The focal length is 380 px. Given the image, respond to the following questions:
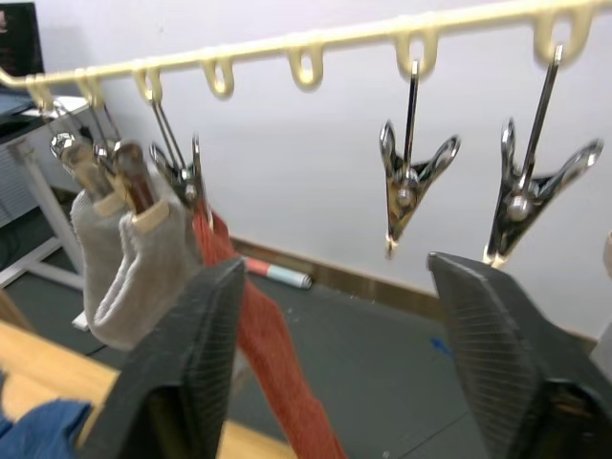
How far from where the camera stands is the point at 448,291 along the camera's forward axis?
0.093 m

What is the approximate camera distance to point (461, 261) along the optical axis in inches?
3.68

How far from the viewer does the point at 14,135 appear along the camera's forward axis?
929 mm

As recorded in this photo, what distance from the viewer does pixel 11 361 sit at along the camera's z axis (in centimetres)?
36.9

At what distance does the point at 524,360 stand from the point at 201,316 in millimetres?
58

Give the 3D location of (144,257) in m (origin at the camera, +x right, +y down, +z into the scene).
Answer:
(-0.096, 0.018, 0.222)

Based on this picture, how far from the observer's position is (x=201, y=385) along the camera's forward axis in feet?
0.206

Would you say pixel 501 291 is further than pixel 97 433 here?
Yes

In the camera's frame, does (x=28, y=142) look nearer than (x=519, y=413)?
No

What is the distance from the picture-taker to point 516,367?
6.4 centimetres

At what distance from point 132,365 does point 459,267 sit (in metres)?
0.072

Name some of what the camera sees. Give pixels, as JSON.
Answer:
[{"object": "free clips", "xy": [411, 182]}]

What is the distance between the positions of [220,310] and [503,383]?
56 millimetres

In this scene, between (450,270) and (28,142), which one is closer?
(450,270)

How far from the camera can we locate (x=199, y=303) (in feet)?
0.245

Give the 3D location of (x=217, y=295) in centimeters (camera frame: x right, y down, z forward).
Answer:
(-1.8, 1.4, 7.8)

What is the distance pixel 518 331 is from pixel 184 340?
0.194ft

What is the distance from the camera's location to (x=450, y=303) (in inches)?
3.61
